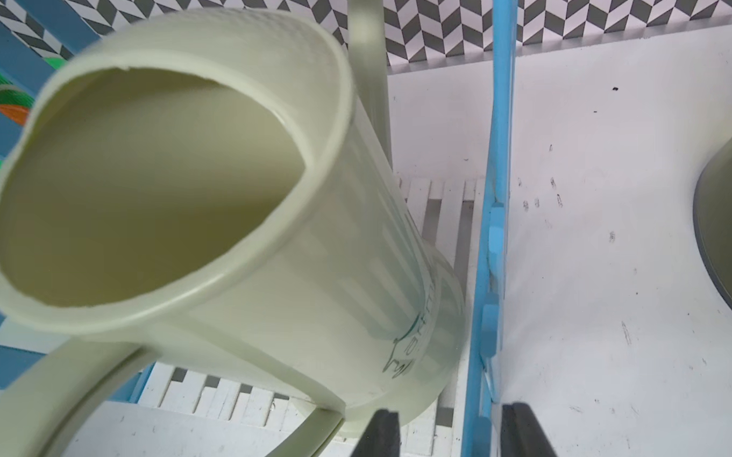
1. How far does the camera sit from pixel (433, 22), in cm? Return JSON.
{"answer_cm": 40}
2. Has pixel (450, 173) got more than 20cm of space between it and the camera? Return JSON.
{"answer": true}
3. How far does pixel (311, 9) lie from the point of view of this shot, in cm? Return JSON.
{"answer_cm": 40}
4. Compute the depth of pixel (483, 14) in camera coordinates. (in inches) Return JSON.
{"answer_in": 15}
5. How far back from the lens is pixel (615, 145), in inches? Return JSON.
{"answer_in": 12}
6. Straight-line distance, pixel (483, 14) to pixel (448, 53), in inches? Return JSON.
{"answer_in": 2}
